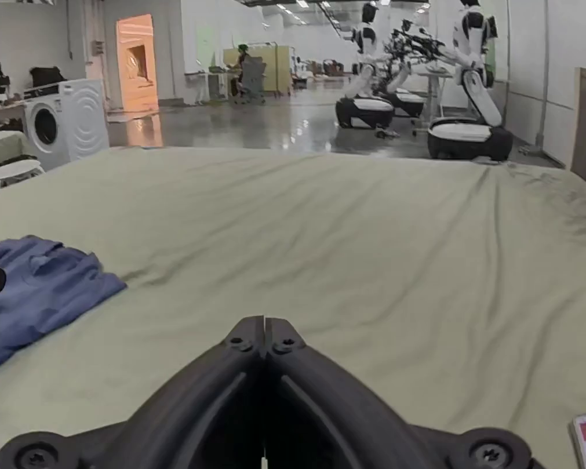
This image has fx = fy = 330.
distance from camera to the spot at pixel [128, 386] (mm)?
The spot at pixel [128, 386] appears at a camera distance of 306 millimetres.
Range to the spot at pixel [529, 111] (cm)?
The range from the camera to the spot at pixel [529, 111] is 294.4 centimetres.
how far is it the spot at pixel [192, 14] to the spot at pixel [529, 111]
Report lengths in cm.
In the real scene, the spot at pixel [192, 14] and the spot at pixel [529, 111] are separated by 703.2 centimetres, point to point.
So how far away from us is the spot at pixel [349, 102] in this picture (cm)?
The range from the camera to the spot at pixel [349, 102] is 381.5 centimetres.
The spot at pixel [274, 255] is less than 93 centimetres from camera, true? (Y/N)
Y.
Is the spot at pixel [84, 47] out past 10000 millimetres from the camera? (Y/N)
N.
